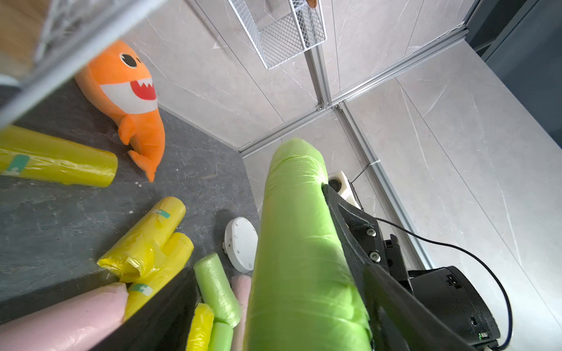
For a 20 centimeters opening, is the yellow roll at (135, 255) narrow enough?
Yep
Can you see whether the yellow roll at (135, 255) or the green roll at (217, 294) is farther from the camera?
The green roll
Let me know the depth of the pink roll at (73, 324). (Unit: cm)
19.1 centimeters
